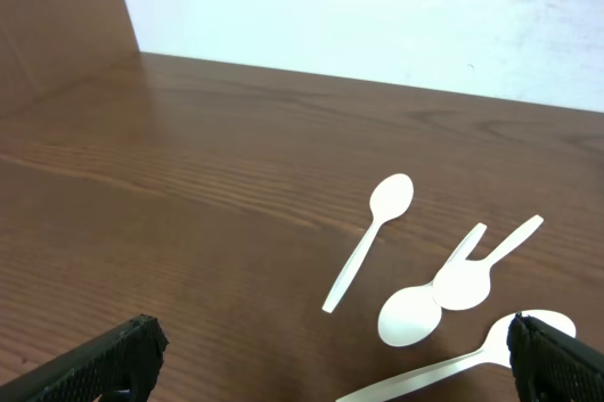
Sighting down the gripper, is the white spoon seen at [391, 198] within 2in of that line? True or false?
false
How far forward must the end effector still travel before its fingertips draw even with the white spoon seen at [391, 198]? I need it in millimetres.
248mm
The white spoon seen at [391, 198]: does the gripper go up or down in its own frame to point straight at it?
down
